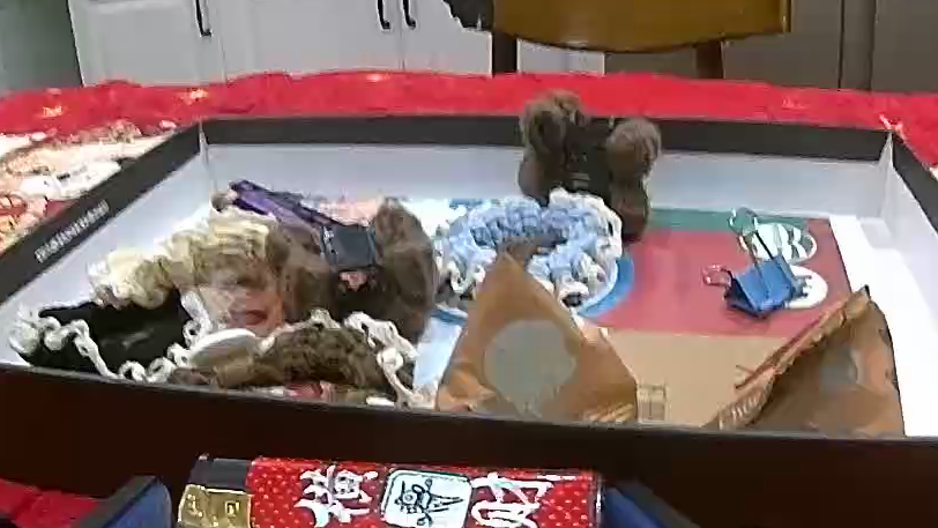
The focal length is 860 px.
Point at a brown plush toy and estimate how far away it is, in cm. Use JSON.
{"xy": [577, 154], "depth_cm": 31.5}
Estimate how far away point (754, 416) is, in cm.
18.5
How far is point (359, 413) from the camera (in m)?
0.177
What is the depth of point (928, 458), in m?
0.142
